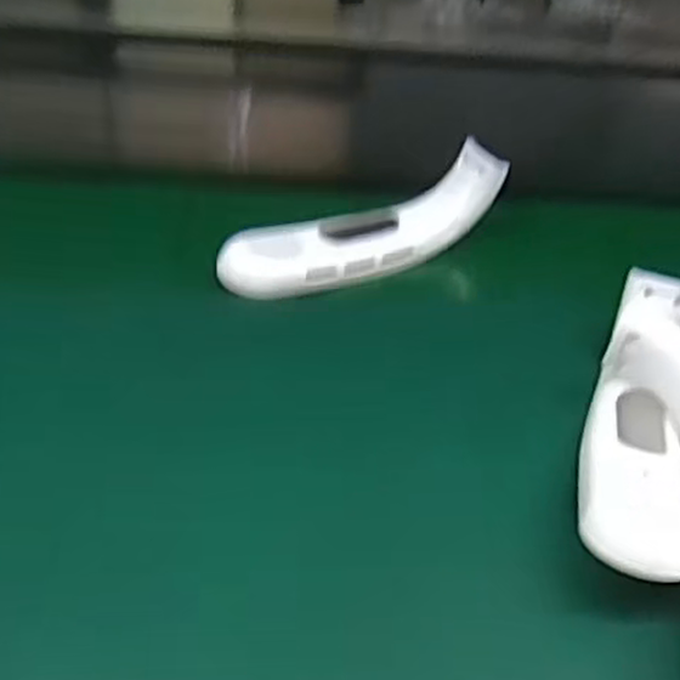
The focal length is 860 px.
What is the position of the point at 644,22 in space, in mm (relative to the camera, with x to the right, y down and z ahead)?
(697, -728, 1920)

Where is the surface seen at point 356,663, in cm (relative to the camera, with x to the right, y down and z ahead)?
(0.7, 13.9, 38.2)

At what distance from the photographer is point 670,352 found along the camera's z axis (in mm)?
441

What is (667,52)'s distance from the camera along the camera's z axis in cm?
196.9

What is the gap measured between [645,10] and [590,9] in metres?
0.121

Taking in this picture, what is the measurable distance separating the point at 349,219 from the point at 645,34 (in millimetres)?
1656

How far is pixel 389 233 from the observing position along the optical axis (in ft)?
1.910

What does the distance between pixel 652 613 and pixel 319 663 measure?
0.146 meters

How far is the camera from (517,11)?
6.409 feet

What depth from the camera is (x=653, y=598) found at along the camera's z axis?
1.261ft

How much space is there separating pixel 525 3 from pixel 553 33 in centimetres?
10.6

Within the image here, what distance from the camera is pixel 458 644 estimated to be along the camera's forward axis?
38.7 cm

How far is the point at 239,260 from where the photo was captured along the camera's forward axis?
53.4cm

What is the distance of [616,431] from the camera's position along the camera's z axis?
43.3 centimetres

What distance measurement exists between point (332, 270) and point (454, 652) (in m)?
0.255

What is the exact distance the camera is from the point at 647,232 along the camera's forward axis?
2.338 feet

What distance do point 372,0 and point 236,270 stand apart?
1.490 m

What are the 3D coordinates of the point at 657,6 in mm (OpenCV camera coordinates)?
(714, -749, 1879)
